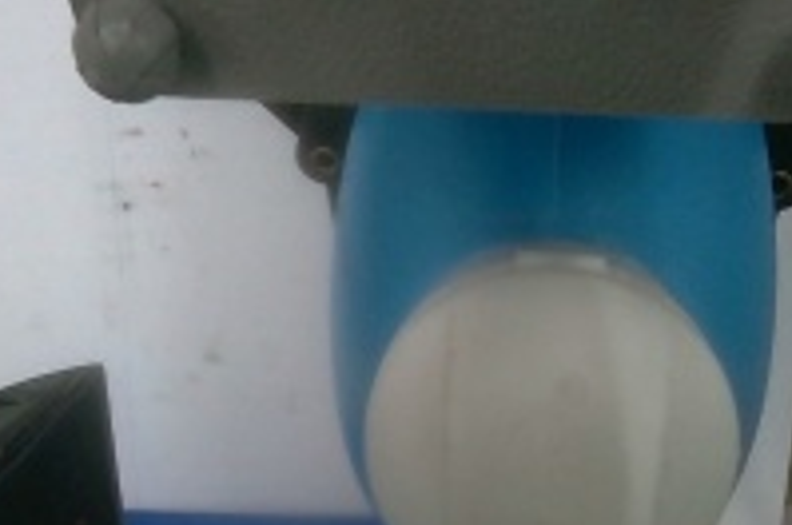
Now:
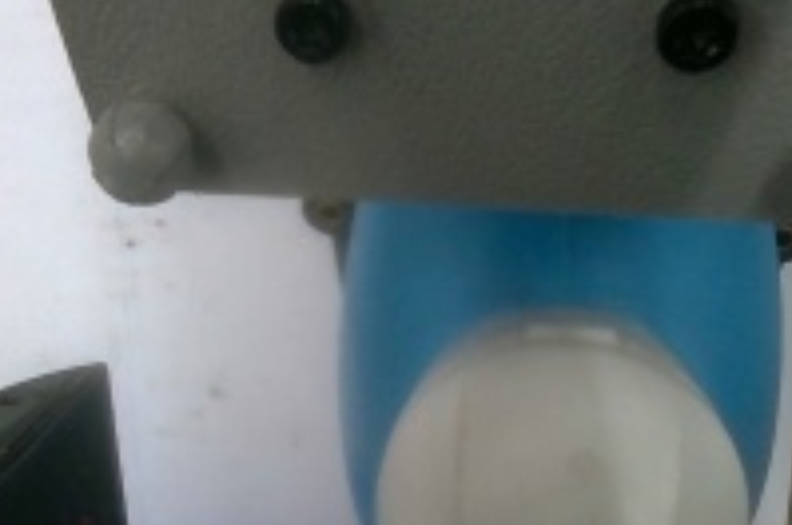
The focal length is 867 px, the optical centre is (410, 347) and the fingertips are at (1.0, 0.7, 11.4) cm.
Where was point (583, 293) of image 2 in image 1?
[574, 224]
